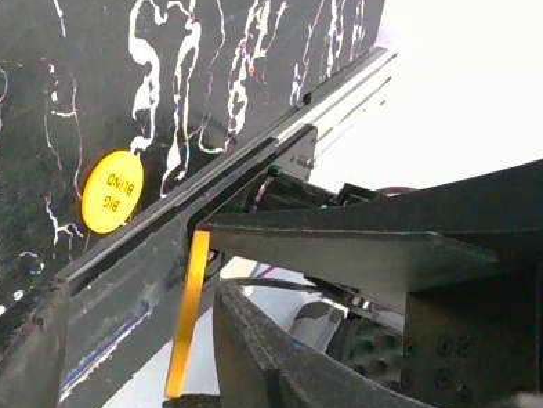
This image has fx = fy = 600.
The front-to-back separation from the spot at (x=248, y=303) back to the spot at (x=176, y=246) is 31 centimeters.
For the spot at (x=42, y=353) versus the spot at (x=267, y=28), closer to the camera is the spot at (x=42, y=353).
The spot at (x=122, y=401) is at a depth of 45 centimeters.
